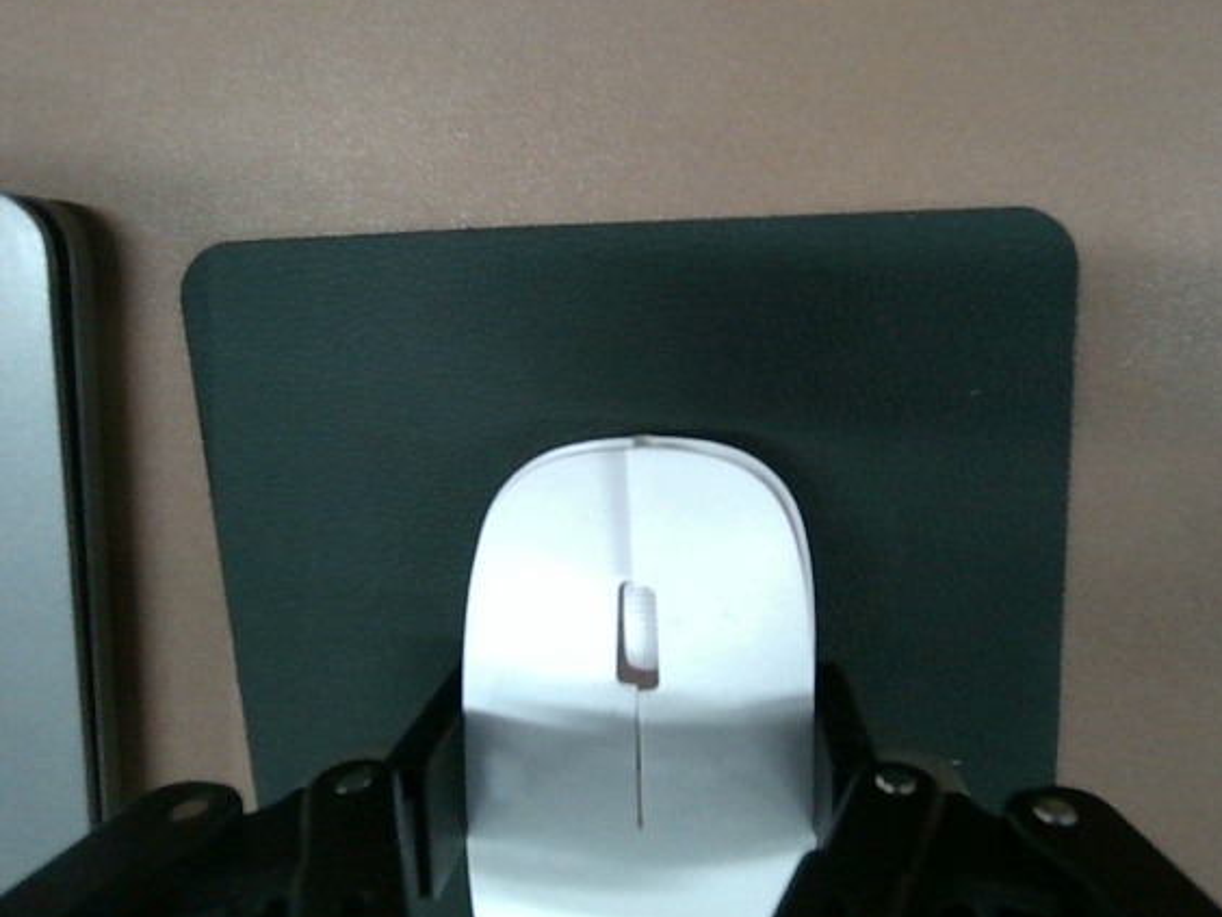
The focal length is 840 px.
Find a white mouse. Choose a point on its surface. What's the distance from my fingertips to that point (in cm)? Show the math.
Where the fingertips would meet: at (647, 732), depth ≈ 16.4 cm
White mouse: at (638, 638), depth ≈ 13.6 cm
Ahead = object depth − fingertip depth = 13.6 − 16.4 = -2.8 cm
Right of the fingertips ≈ 0.0 cm
Down from the fingertips ≈ -2.6 cm
Total distance = √(ahead² + right² + down²) = √((-2.8)² + 0.0² + (-2.6)²) = 3.8 cm
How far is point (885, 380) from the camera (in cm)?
15.2
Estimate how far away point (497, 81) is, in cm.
14.5
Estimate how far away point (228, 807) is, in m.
0.11
